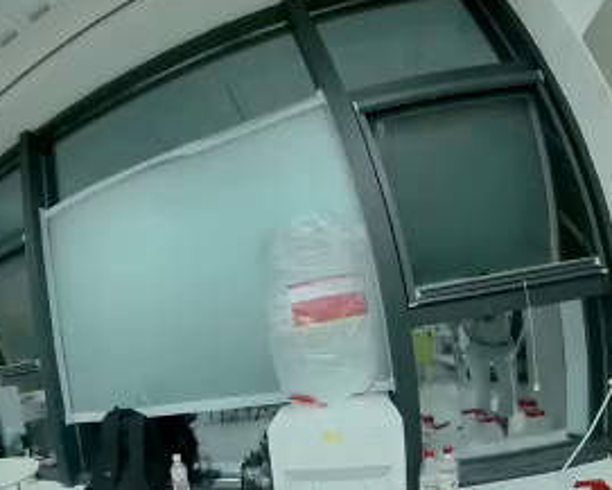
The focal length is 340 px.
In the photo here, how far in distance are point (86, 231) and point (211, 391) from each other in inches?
46.70

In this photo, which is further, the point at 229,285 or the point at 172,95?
the point at 172,95

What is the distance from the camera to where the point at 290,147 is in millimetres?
1700

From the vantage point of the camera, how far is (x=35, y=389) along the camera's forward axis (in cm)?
160.0

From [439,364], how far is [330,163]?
3.251 feet

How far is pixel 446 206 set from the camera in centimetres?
158.9

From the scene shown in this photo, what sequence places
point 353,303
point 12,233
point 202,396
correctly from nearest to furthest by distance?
point 353,303, point 202,396, point 12,233

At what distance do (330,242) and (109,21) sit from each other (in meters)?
1.68

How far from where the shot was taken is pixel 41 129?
6.261ft

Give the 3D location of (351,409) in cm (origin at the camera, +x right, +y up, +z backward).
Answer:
(13.4, -39.8, -83.3)

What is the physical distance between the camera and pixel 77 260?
5.564 ft

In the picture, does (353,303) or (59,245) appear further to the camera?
(59,245)

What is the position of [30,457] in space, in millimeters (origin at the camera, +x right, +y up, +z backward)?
(-1793, -1434, -1487)

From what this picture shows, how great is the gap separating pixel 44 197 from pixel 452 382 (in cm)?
253.9

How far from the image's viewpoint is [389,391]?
1399mm

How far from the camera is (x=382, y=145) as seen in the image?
1.63 metres

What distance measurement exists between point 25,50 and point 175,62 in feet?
2.95

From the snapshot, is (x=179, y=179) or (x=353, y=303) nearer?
(x=353, y=303)

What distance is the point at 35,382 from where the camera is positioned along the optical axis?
4.934 ft

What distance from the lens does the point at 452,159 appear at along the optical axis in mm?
1628

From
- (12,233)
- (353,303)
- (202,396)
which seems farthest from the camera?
(12,233)

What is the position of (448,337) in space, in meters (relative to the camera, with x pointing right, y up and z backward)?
(0.647, -0.376, -1.573)

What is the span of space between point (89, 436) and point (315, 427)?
1.59 meters
